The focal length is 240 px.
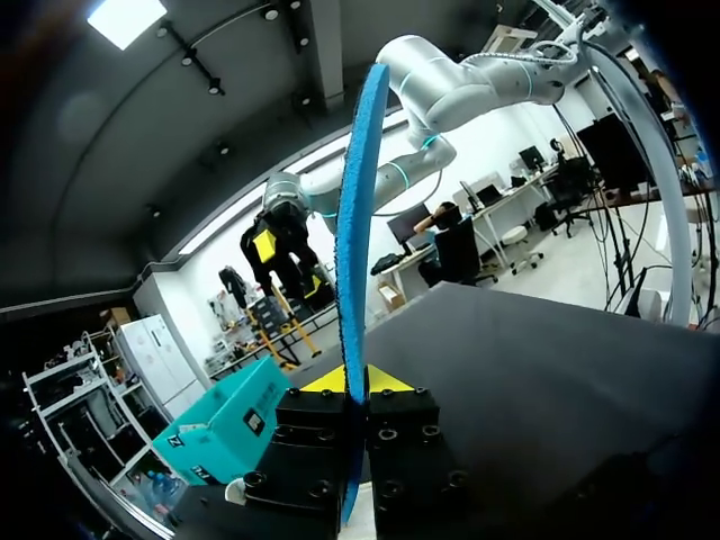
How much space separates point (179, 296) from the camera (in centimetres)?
299.3

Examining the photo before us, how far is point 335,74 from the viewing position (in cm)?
197.5

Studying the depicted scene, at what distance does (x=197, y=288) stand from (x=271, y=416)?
364.2 cm

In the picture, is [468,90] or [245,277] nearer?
[468,90]

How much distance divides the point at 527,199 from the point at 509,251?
1.15m

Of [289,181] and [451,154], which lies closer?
[289,181]

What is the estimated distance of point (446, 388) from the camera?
354 millimetres

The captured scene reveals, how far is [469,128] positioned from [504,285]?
109.43 inches

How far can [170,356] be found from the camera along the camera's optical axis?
2311 millimetres

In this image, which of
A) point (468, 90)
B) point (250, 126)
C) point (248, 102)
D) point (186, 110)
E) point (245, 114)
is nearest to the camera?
point (468, 90)

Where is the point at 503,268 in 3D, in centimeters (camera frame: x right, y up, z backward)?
(184.3, 9.9, -261.8)

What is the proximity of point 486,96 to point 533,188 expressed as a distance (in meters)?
3.81

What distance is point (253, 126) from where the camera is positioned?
8.498 ft

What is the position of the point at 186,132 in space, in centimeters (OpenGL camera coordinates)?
(-204.4, 171.1, -187.4)

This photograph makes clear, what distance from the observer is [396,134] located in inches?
124.34

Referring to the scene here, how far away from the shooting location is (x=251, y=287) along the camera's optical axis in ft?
10.60

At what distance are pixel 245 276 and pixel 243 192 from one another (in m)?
1.20

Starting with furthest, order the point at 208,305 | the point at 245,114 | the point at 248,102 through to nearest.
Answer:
the point at 208,305
the point at 245,114
the point at 248,102

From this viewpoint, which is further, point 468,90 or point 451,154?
point 451,154

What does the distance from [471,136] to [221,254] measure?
4.49 metres

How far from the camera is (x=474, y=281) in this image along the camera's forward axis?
2605 millimetres

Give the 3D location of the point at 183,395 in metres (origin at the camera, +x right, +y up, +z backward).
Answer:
(-2.220, -1.521, -2.138)

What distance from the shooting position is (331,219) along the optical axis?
21.97 inches
